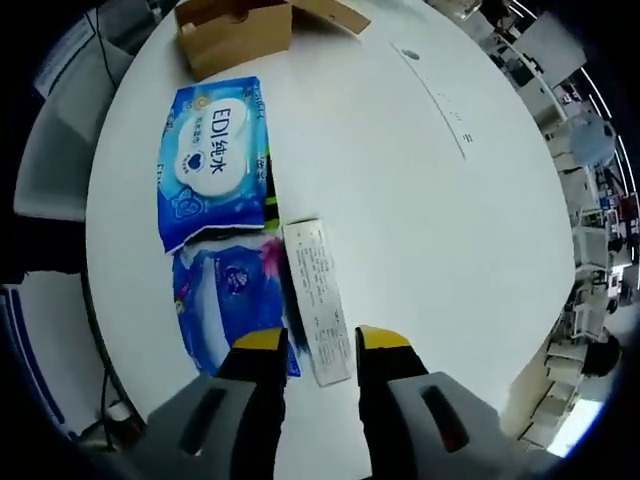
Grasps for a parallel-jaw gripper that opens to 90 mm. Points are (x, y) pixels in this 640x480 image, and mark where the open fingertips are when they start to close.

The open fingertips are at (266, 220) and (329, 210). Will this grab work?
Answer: No

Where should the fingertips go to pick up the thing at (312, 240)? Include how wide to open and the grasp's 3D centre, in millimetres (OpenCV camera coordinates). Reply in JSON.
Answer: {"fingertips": [[284, 310], [347, 296]], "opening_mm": 51, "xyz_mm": [-4, 52, 156]}

